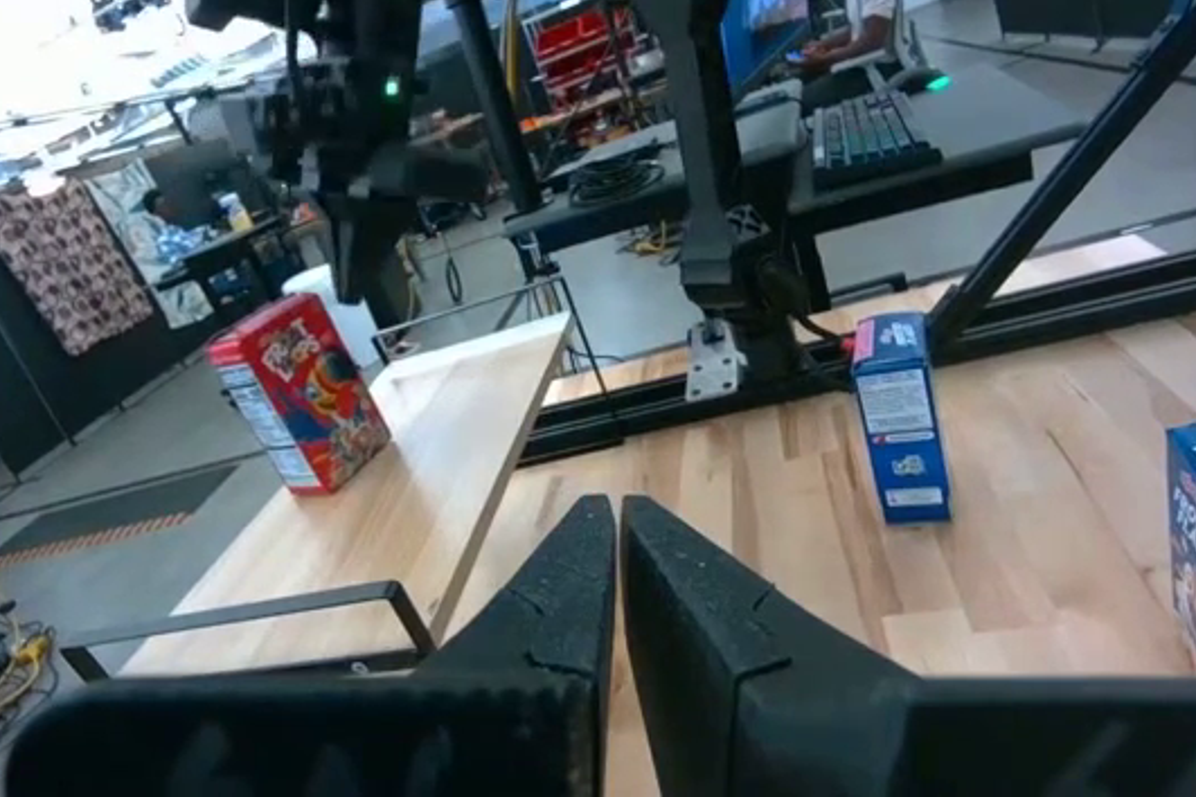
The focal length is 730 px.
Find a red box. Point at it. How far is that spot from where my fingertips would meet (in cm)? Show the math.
Where the fingertips would meet: at (617, 526), depth ≈ 11.0 cm
Red box: at (296, 383), depth ≈ 48.4 cm
Ahead = object depth − fingertip depth = 48.4 − 11.0 = 37.4 cm
Right of the fingertips ≈ -17.8 cm
Down from the fingertips ≈ -2.9 cm
Total distance = √(ahead² + right² + down²) = √(37.4² + (-17.8)² + (-2.9)²) = 41.5 cm
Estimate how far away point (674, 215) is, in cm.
105.8
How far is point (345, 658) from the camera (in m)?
0.333
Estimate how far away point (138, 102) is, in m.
4.873
